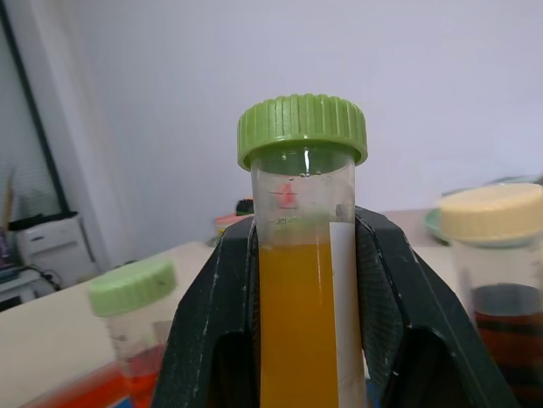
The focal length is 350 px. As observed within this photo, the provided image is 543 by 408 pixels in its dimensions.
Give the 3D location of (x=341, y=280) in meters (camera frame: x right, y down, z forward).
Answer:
(0.016, 0.017, 0.079)

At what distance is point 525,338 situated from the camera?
4.36 inches

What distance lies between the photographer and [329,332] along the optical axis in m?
0.077

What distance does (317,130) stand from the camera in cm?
7.5

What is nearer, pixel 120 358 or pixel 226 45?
pixel 120 358

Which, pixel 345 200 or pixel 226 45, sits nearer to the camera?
pixel 345 200

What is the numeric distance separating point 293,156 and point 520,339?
99mm

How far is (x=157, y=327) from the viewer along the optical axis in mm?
135

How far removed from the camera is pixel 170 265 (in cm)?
14.4

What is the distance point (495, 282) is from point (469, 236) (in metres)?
0.017

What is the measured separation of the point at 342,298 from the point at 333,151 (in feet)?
0.109

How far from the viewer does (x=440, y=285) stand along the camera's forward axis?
6.3 centimetres

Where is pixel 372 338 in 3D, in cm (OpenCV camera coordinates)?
(2.1, 2.9, 7.4)

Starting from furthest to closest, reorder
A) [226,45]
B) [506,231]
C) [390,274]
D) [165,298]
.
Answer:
[226,45]
[165,298]
[506,231]
[390,274]

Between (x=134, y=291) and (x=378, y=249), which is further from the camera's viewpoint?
(x=134, y=291)

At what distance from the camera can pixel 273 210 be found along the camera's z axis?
0.081 meters

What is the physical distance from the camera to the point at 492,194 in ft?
0.386

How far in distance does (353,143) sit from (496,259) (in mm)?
66

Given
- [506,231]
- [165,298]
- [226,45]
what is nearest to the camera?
[506,231]

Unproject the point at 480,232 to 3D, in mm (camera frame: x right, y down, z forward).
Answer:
(65, 9, 107)

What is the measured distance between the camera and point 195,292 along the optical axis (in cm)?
6.6
